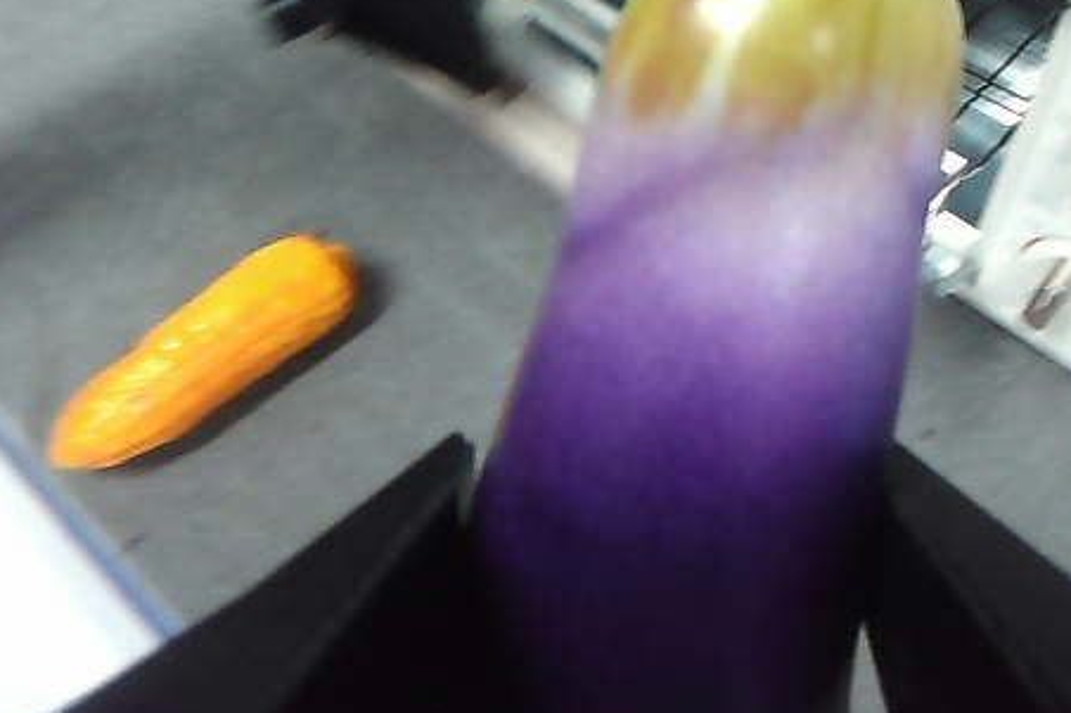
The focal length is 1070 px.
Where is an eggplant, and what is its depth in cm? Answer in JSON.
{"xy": [676, 493], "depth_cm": 8.9}
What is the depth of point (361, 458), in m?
0.456
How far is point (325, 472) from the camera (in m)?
0.452
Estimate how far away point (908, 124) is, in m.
0.096
